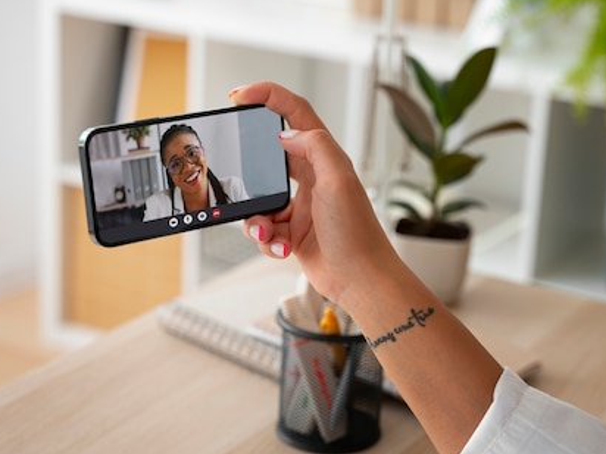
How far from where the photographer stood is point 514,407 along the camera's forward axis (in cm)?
106

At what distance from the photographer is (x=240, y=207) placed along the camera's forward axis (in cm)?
119

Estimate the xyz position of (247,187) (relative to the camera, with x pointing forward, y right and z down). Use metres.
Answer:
(1.19, -0.05, -0.04)

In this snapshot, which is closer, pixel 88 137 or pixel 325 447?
pixel 88 137

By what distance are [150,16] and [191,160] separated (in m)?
1.60

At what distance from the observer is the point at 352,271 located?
1.13 m

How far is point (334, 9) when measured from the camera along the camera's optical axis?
2.83 metres

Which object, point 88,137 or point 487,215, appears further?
point 487,215

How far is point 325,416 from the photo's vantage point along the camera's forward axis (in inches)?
49.6

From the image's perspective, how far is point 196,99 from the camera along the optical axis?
2669mm

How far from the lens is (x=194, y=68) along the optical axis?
265 centimetres

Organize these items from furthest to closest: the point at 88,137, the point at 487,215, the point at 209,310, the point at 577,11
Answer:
the point at 487,215, the point at 577,11, the point at 209,310, the point at 88,137

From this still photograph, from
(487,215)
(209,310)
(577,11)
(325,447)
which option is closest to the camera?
(325,447)

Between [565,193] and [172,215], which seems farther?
[565,193]

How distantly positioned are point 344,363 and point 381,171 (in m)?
0.50

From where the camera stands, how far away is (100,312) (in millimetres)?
2996

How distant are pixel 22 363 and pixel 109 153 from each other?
2.00 m

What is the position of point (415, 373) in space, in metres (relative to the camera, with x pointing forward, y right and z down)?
(1.09, 0.10, 0.13)

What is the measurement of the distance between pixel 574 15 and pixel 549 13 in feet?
0.52

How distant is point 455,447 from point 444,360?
0.24 ft

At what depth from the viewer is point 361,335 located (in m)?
1.26

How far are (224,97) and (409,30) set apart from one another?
16.9 inches

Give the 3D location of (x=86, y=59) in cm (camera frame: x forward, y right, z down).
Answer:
(289, -49, -38)
